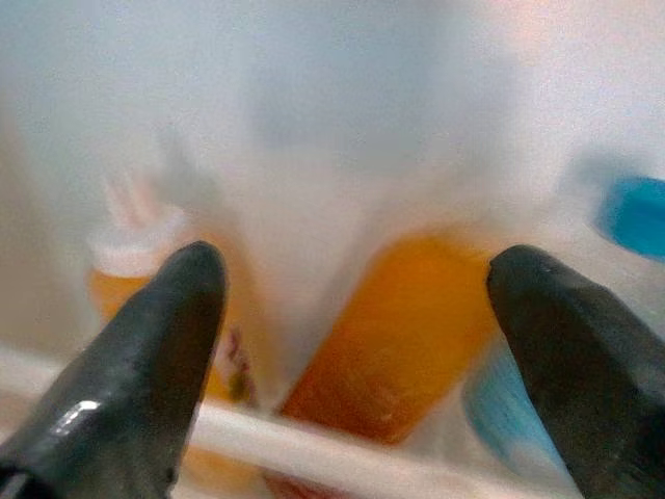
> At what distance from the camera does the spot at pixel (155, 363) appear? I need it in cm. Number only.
6
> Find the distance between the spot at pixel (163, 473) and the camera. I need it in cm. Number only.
7
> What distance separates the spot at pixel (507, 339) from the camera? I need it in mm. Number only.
92
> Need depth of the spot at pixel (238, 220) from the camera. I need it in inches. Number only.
8
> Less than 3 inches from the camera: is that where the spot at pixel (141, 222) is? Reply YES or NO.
NO
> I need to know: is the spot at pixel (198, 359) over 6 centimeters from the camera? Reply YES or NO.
YES
